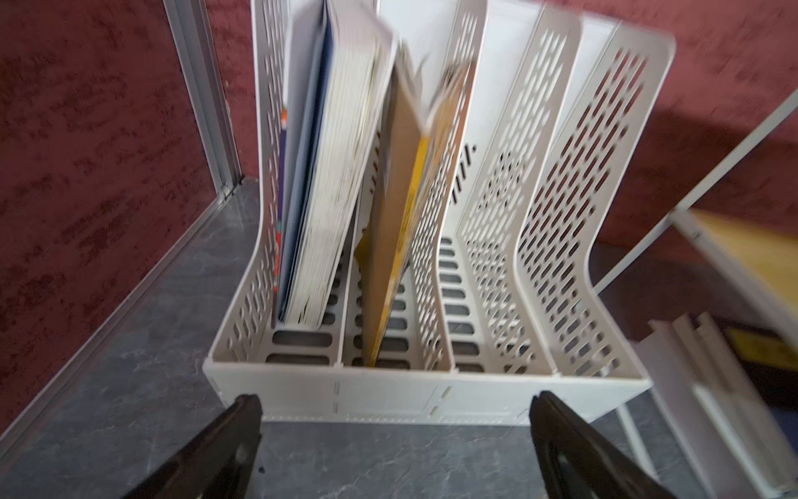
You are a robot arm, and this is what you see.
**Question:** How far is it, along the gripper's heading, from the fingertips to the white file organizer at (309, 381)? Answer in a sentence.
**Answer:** Counting only the direction the gripper points, the white file organizer at (309, 381) is ahead of the jaw tips by 6.7 cm.

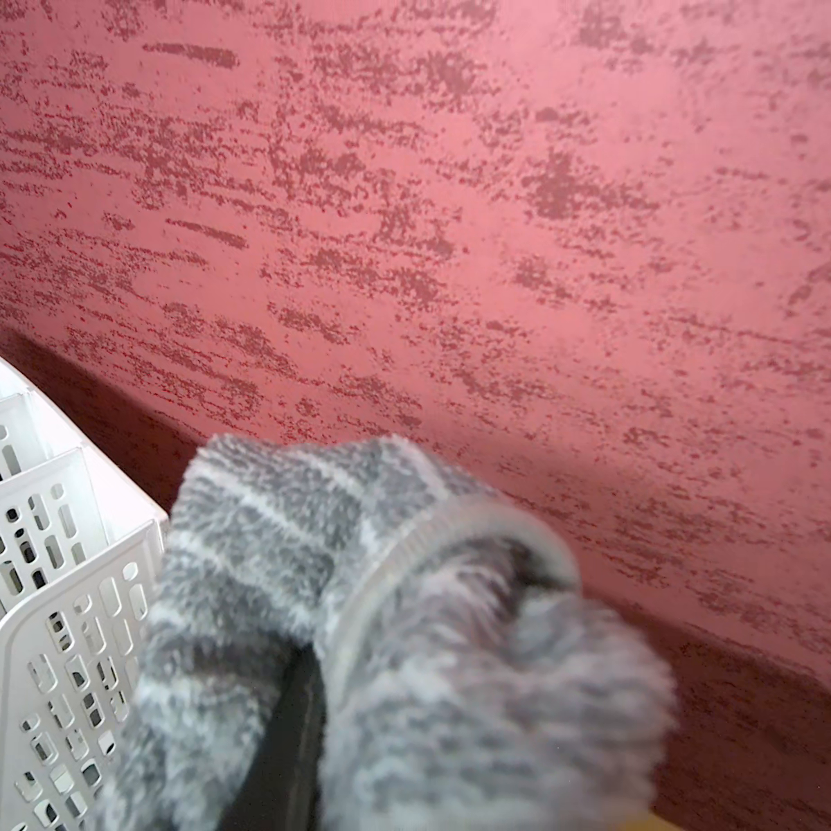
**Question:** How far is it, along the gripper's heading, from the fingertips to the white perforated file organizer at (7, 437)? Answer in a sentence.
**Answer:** Counting only the direction the gripper points, the white perforated file organizer at (7, 437) is ahead of the jaw tips by 21.5 cm.

